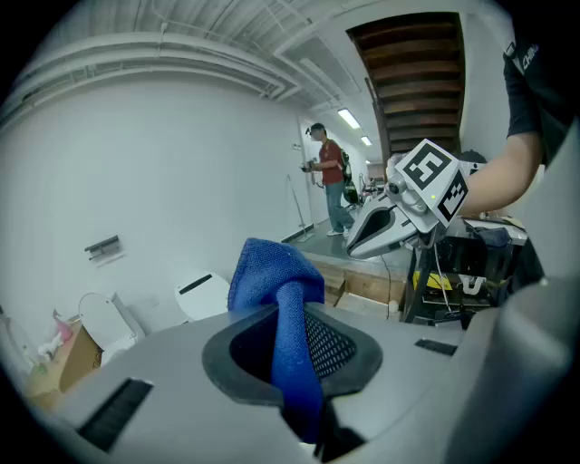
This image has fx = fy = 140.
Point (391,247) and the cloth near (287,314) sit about 16.5 cm from each other.
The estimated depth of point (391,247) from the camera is 16.4 cm.
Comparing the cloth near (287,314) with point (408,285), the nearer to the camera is the cloth near (287,314).
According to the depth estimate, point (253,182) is 159.9 cm from the camera.
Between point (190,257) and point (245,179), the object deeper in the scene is point (245,179).
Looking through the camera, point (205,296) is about 87.1 cm away.
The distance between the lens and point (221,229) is 135.3 cm.
